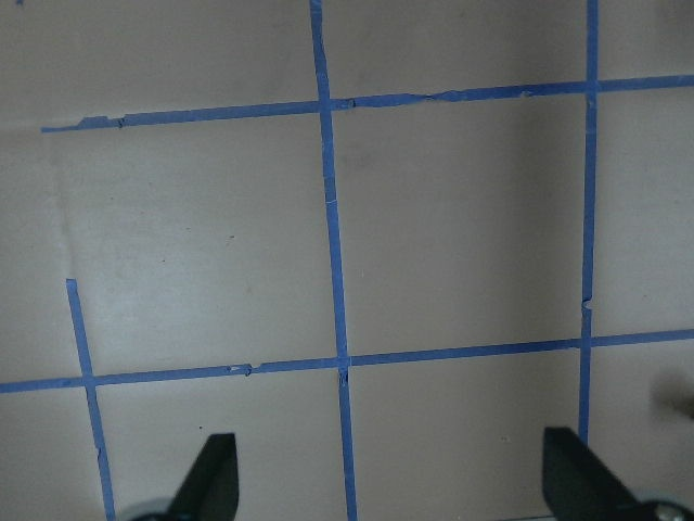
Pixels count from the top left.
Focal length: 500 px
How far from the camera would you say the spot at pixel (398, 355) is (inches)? Depth: 19.6 in.
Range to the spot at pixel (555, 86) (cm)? It's 44.7 cm away.
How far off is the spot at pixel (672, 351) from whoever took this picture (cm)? About 50.3 cm from the camera.
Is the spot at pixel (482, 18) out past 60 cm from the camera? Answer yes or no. no
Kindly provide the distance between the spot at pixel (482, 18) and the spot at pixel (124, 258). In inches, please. Around 15.2 in, point to point.
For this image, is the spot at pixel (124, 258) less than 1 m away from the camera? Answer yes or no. yes
